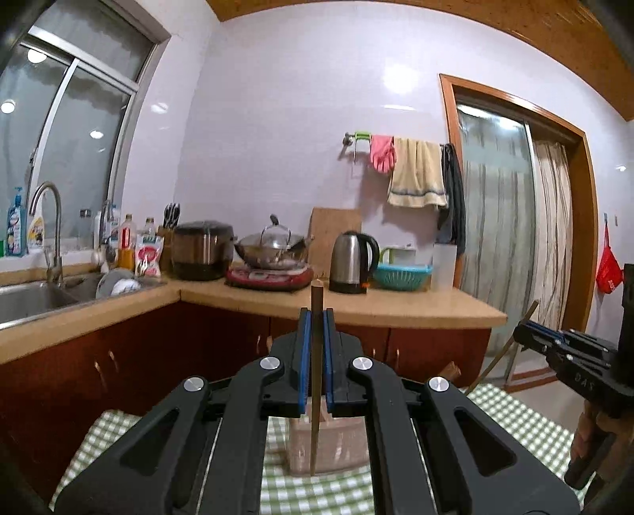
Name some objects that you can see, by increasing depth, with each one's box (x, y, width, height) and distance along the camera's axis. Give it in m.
1. pink plastic basket: [286, 397, 83, 78], 0.285 m
2. red induction cooker: [225, 264, 89, 28], 0.867 m
3. metal wok with lid: [235, 214, 75, 56], 0.888 m
4. silver electric kettle: [329, 231, 51, 63], 0.891 m
5. black rice cooker: [171, 221, 63, 60], 0.899 m
6. teal plastic basket: [372, 263, 60, 28], 0.963 m
7. pink rubber glove: [370, 135, 26, 39], 1.075 m
8. beige towel: [388, 137, 59, 71], 1.093 m
9. wooden cutting board: [307, 207, 55, 71], 1.226 m

